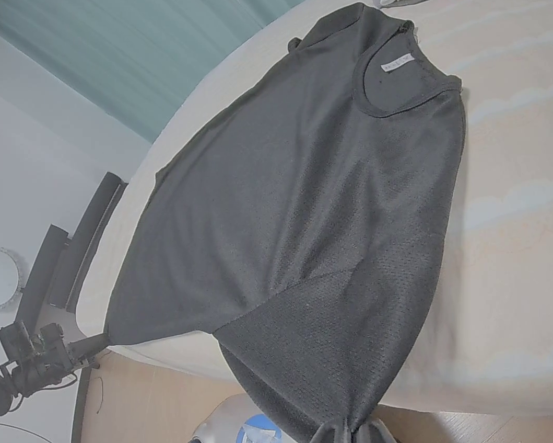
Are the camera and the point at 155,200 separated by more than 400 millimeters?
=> Yep
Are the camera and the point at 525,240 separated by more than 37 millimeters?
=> Yep
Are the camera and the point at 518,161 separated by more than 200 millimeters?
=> Nope
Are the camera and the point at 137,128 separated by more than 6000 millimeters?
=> Nope
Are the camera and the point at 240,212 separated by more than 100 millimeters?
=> Yep
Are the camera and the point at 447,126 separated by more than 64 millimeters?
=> Yep
